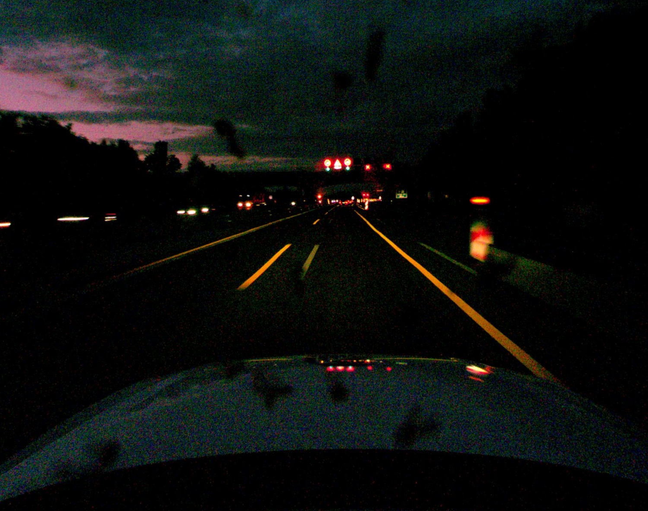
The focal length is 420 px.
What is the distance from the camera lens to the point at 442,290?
694 cm

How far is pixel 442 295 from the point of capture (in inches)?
262

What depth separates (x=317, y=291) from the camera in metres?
7.07

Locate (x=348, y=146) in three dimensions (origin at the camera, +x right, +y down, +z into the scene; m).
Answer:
(4.47, -19.37, 73.67)

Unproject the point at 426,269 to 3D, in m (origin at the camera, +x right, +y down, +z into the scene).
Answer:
(2.14, 0.29, 8.83)

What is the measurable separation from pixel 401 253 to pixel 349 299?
515 cm

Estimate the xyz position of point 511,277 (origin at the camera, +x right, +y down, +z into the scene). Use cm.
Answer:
(314, 37, 708)

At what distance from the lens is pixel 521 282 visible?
22.0 feet

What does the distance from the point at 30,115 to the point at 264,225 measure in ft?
137

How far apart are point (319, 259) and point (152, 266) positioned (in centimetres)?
398

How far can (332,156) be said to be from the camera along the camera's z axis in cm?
7416

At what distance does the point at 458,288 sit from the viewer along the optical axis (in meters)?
7.04

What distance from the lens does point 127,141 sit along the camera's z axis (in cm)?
7734

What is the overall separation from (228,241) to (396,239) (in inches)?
246

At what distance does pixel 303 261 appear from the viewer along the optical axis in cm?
1067

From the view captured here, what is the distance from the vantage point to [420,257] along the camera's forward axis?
10657mm
